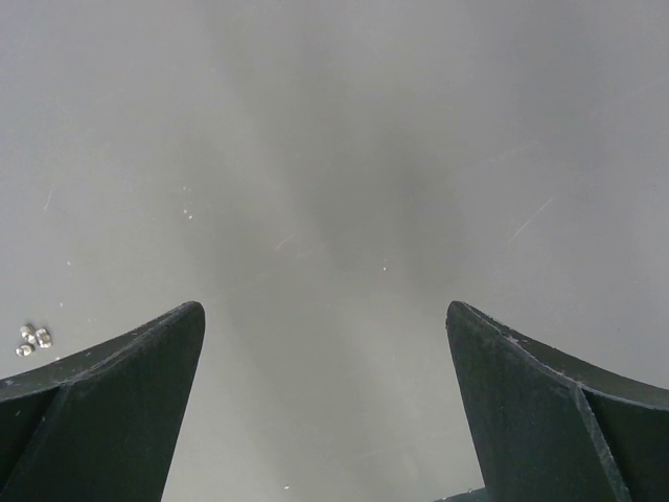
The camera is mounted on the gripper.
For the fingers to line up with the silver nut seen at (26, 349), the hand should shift 24.3 cm left.
